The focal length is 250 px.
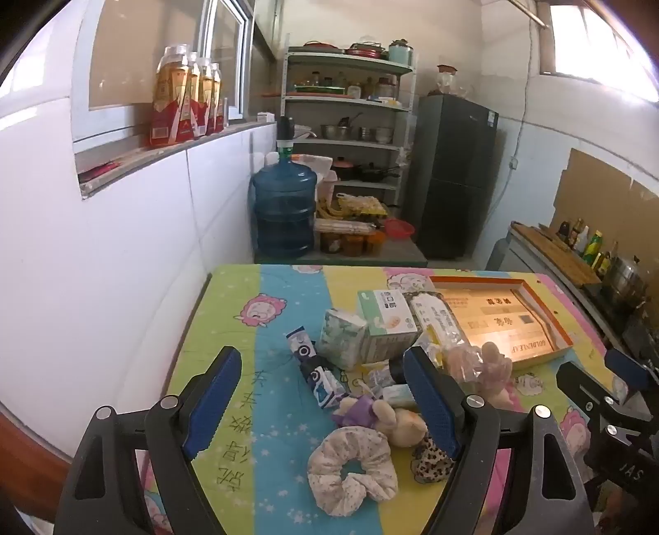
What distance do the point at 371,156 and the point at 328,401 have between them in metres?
2.25

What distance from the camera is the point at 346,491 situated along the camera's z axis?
0.591 feet

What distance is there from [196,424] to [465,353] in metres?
0.27

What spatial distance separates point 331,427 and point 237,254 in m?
0.65

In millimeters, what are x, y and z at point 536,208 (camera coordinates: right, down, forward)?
(1614, -564, 1379)

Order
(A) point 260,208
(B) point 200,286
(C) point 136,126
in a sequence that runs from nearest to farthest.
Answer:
(C) point 136,126
(B) point 200,286
(A) point 260,208

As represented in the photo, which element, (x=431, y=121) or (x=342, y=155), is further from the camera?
(x=342, y=155)

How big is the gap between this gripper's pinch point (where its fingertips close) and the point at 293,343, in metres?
0.21

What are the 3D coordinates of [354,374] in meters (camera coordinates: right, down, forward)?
(0.039, 0.127, 0.330)

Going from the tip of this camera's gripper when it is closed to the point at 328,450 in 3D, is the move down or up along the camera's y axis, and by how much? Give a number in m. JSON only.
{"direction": "down", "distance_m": 0.138}

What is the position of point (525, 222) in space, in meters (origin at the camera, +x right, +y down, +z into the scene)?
(1.596, -0.474, 1.527)

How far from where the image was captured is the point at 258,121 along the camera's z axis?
1.13m

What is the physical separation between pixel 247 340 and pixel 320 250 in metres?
0.84

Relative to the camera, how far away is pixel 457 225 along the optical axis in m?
2.04

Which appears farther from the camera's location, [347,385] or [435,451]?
[347,385]

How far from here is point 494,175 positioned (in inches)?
71.39

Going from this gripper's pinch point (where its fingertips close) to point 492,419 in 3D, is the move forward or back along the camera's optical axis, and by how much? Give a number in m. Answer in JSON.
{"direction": "back", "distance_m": 0.071}

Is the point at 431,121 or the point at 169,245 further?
the point at 431,121

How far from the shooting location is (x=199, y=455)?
0.710 ft

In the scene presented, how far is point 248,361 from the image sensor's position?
0.34m

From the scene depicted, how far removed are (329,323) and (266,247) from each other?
85.0 centimetres

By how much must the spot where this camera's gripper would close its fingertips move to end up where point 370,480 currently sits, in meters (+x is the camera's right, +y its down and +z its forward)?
(0.045, 0.164, 0.064)

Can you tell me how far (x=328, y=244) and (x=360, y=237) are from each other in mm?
149

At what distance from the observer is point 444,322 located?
0.33m

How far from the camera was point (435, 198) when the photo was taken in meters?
1.87

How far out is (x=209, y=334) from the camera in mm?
369

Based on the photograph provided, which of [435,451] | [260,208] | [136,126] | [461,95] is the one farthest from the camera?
[461,95]
